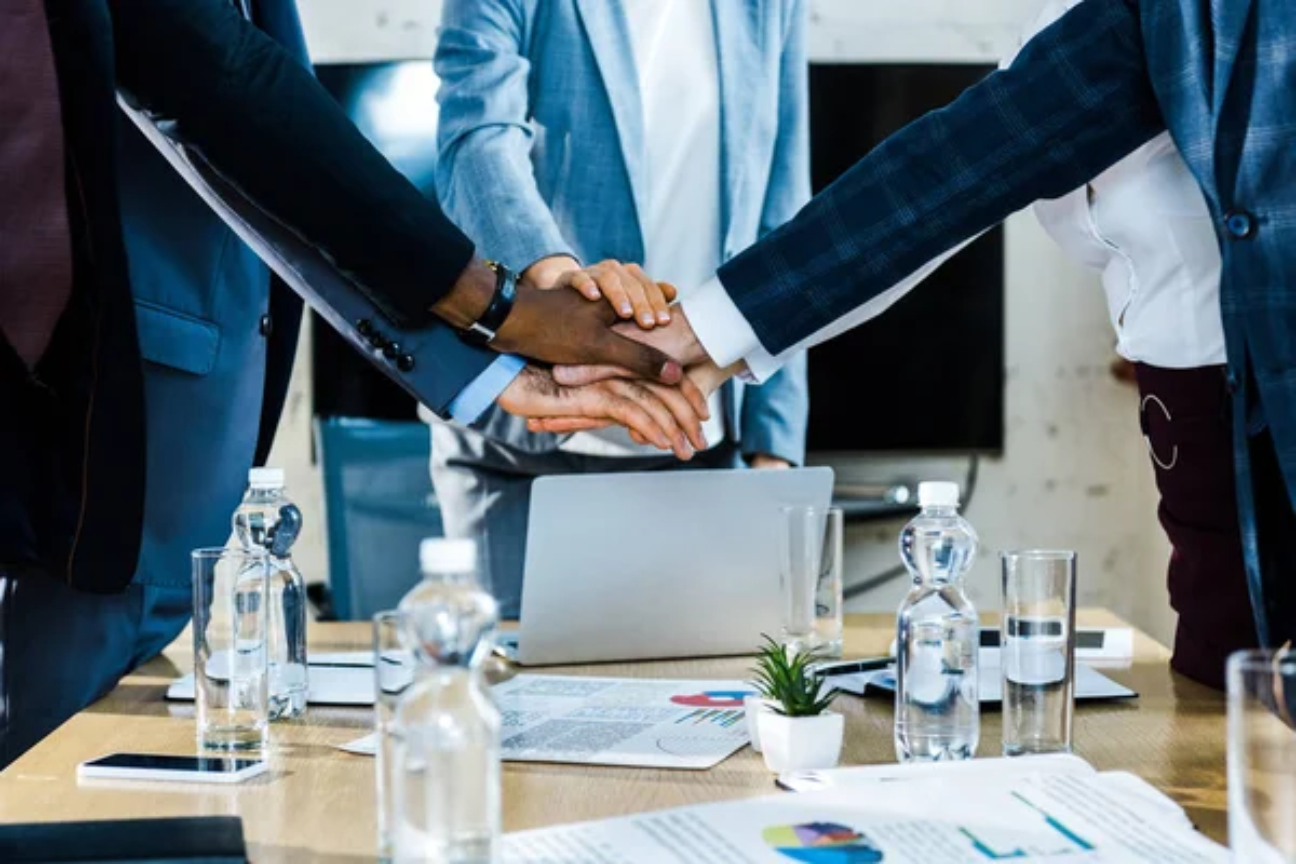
What would you say the width of the clear glass tumbler at pixel x=1037, y=651 is?
0.06m
size check: the laptop or the plastic water bottle at pixel x=938, y=636, which wins?
the laptop
Determine the length of the clear glass tumbler at pixel x=1037, y=651.
0.16m
0.1m: is the plastic water bottle at pixel x=938, y=636 wider than that?
no
What's the camera depth reading for the glass of water at pixel x=1262, y=757?
1.50m
Which lies at the greater depth: the laptop or the plastic water bottle at pixel x=938, y=636?
the laptop
